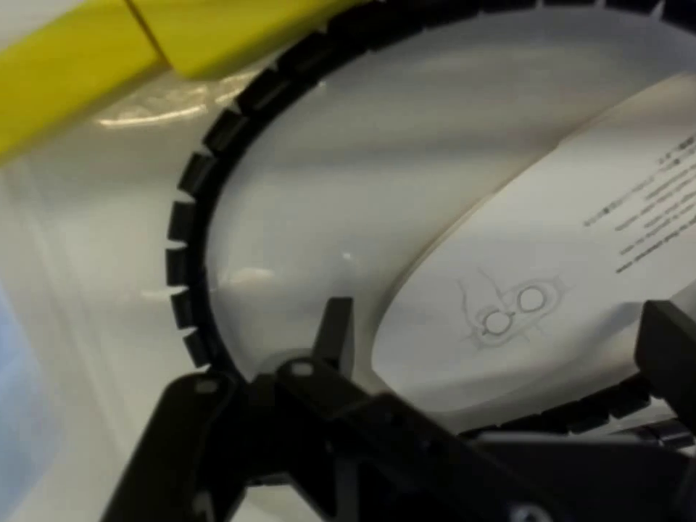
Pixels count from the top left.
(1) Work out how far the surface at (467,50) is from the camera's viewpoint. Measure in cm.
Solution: approximately 13.1 cm
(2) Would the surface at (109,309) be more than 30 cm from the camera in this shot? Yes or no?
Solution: no
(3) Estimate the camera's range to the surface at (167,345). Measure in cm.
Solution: approximately 17.2 cm
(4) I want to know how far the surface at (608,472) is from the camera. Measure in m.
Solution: approximately 0.085 m
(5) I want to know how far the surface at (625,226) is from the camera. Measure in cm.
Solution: approximately 14.7 cm
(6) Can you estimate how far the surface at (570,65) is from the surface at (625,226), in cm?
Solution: approximately 4.9 cm
